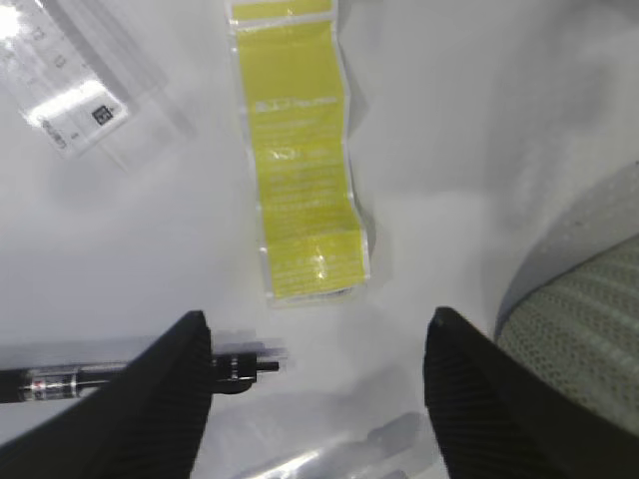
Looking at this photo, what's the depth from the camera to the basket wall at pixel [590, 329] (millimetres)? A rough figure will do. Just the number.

163

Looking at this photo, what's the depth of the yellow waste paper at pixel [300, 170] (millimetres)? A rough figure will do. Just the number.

184

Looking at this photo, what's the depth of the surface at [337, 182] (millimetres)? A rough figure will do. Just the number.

188

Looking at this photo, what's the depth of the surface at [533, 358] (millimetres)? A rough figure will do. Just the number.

175

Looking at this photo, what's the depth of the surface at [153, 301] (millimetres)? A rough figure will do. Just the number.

190

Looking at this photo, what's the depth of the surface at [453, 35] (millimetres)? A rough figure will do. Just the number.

185

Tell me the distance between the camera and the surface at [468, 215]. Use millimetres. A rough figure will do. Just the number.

203

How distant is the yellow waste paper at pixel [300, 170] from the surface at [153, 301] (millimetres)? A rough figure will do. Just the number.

76

